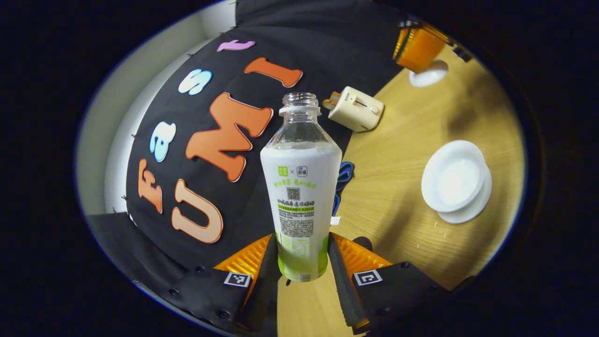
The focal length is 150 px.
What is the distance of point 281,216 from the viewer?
0.355 ft

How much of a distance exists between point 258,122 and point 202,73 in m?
0.60

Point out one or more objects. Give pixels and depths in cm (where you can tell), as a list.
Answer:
- table [398, 186]: 24.7 cm
- uncapped water bottle [300, 186]
- teacup [456, 180]

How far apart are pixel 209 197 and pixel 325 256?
597 mm

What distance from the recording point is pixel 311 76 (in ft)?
1.97

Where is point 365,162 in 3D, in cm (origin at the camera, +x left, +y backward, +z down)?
(-21.2, -43.9, -3.0)

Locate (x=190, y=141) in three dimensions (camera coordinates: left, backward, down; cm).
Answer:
(50.9, -55.6, -15.6)

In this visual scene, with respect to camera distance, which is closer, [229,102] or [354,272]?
[354,272]

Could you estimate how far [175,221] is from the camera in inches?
21.63

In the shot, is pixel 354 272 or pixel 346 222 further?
pixel 346 222

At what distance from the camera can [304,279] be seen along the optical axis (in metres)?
0.12

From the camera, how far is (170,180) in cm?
56.7

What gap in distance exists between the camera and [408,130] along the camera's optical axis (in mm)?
276

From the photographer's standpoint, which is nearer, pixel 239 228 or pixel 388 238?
pixel 388 238

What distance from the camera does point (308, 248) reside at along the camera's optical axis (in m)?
0.11

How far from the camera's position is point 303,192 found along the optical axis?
3.80 inches

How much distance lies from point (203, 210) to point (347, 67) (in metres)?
0.97

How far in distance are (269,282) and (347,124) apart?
0.58 meters
